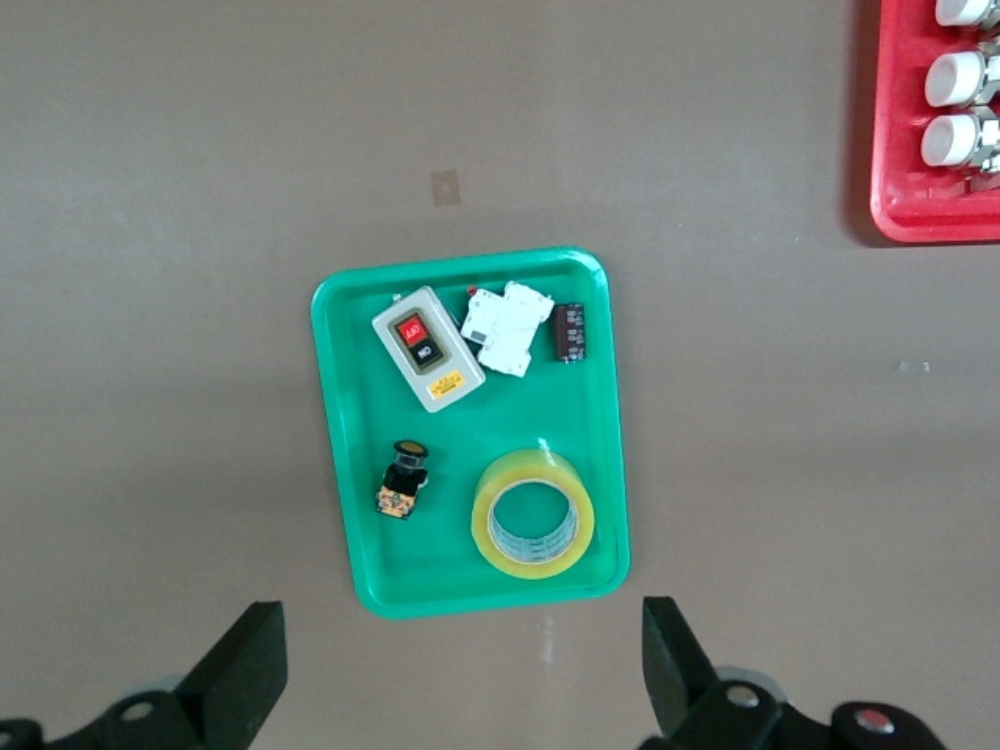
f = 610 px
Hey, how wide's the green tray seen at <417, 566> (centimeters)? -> 26.1 cm
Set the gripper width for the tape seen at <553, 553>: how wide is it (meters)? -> 0.108 m
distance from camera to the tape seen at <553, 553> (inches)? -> 22.1 in
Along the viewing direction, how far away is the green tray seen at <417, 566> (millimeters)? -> 601 mm
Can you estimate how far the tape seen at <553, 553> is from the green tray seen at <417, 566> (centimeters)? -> 14.0 cm
